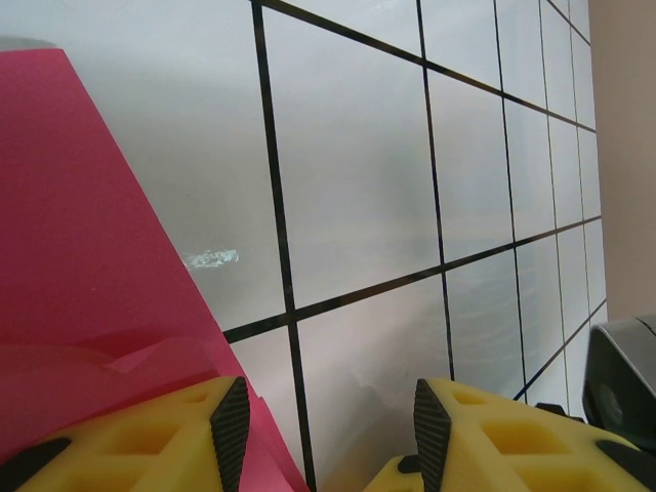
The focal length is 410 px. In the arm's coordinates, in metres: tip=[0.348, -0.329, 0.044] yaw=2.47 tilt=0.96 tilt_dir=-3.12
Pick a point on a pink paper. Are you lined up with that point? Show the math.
Pink paper: pixel (108, 323)
Going straight down, the gripper lands at: (245, 373)
Gap right in the image ≈ -0.041 m
Gap up in the image ≈ 0.017 m
Image right, in the arm's axes = (cos(yaw), sin(yaw)) = (cos(2.47), sin(2.47)) = (-0.783, 0.622)
Image up, in the arm's axes = (-sin(yaw), cos(yaw)) = (-0.622, -0.783)
Move = gap right × image right + gap up × image up = -0.041 × (-0.783, 0.622) + 0.017 × (-0.622, -0.783) = (0.022, -0.039) m
New position = tip + move = (0.348, -0.329) + (0.022, -0.039) = (0.370, -0.368) m
Distance to move = √(0.022² + (-0.039)²) = 0.045 m
Lined up (within 0.02 m)? 0.045 ≥ 0.02, so no
